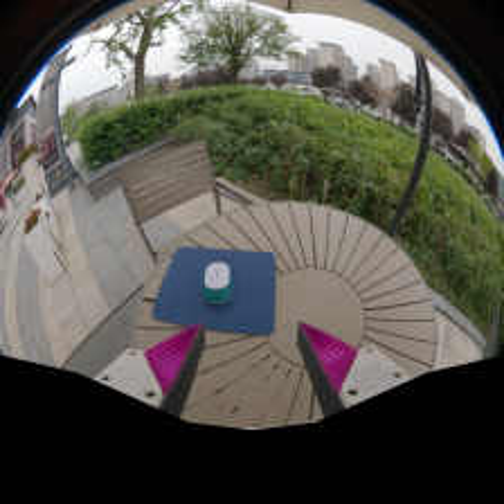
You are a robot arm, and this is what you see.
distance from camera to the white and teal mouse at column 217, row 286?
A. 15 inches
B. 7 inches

A. 15 inches

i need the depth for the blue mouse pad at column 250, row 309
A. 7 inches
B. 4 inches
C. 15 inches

C. 15 inches

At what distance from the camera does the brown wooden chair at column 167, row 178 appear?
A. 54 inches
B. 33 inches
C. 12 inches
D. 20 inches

B. 33 inches

